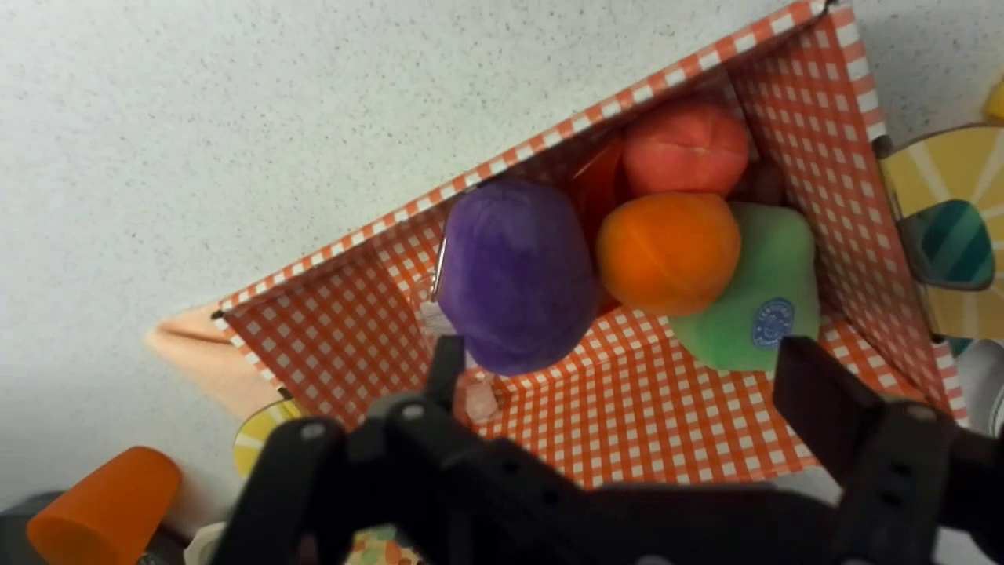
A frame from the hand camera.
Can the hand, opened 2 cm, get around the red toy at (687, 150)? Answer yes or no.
No

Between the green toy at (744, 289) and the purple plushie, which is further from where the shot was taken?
The green toy

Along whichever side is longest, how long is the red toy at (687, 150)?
Approx. 5.0 cm

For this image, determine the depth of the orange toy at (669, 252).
Approx. 21.6 cm

